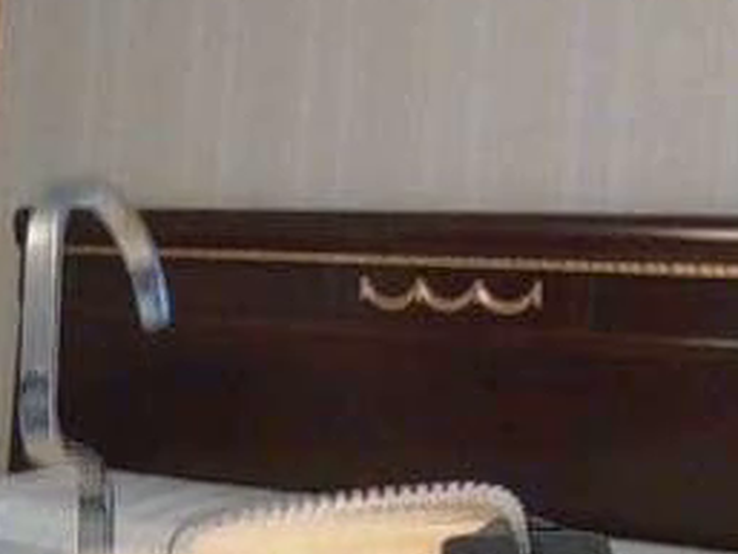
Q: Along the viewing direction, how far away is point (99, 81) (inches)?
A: Approximately 95.7 in.
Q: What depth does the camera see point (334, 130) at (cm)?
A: Approximately 216.3 cm.
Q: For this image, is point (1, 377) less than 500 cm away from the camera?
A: Yep.
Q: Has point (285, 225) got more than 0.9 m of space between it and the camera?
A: Yep.
